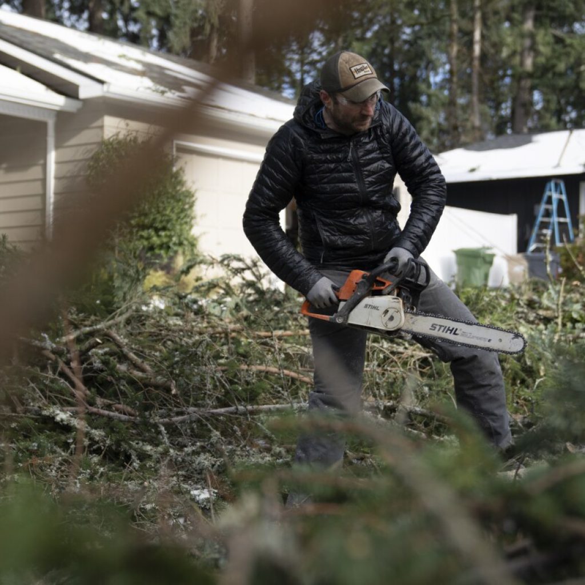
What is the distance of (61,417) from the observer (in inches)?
148

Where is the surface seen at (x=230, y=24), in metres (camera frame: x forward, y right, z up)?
(0.66, -0.05, 0.24)

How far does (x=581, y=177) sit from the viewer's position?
781 inches

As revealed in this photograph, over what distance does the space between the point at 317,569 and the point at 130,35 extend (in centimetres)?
2724

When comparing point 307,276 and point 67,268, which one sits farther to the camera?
point 307,276

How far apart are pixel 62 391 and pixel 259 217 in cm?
163

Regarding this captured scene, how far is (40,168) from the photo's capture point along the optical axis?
176 centimetres

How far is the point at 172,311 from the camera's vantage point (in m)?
5.41

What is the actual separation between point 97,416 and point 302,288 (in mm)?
1463

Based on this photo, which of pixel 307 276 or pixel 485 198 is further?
pixel 485 198

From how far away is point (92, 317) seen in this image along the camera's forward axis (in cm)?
466

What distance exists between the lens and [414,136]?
3422 millimetres

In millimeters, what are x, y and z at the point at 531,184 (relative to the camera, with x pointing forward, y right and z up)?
(20750, 6623, 2999)

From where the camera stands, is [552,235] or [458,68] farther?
[458,68]

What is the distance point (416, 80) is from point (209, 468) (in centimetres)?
3497

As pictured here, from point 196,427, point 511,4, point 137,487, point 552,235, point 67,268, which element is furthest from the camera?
point 511,4

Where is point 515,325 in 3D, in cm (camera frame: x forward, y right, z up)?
(575, 171, -25)

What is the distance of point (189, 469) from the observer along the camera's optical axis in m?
3.52

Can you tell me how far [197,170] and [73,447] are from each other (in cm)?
315

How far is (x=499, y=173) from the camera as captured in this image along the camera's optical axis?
2003 centimetres

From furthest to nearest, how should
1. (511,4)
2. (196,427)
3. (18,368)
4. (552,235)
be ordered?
(511,4)
(552,235)
(196,427)
(18,368)

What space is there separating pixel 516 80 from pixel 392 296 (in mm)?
30913

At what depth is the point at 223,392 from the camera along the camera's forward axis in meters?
4.13
